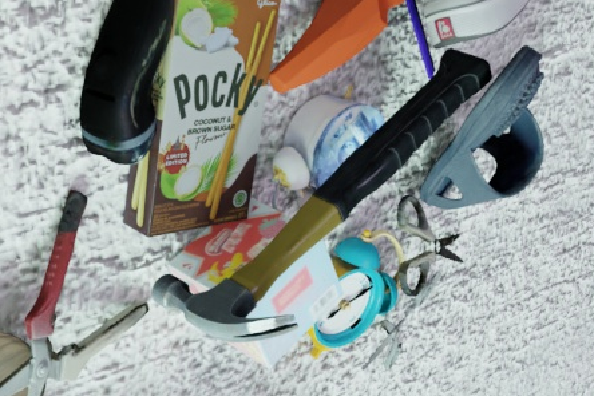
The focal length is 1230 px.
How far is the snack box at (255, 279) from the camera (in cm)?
99.6
